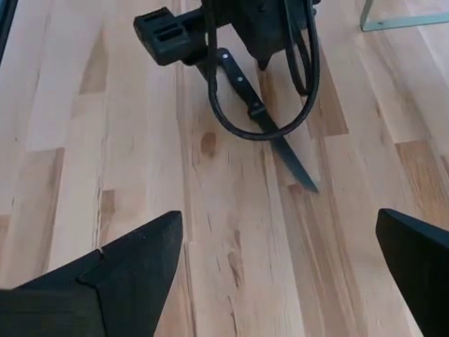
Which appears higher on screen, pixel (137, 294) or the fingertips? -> The fingertips are higher in the 2D image.
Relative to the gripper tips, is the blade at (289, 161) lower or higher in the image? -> In the image, the blade at (289, 161) appears higher than the gripper tips.
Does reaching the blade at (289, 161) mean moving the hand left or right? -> The answer is right.
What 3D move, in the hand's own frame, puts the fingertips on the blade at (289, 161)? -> It's 2.3 cm to the right, 4.7 cm down and 20.2 cm forward.
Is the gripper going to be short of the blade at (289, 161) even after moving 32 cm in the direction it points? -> no
